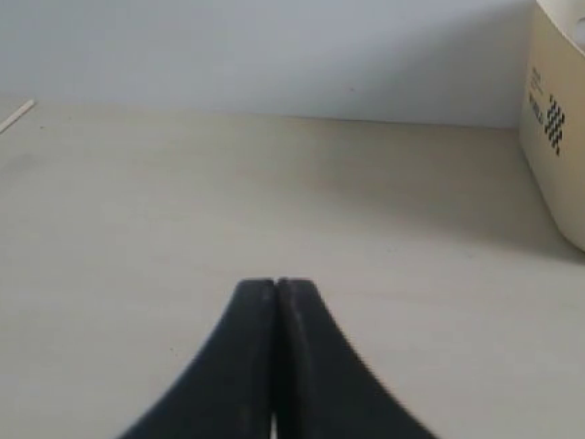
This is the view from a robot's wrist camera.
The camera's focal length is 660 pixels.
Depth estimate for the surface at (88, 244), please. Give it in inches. 19.4 in
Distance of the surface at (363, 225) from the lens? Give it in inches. 20.5 in
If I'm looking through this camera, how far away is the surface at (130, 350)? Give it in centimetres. 40.5 cm
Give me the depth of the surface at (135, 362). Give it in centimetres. 39.7 cm
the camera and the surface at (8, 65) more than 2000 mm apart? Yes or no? no
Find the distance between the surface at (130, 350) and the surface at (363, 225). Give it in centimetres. 20.5 cm
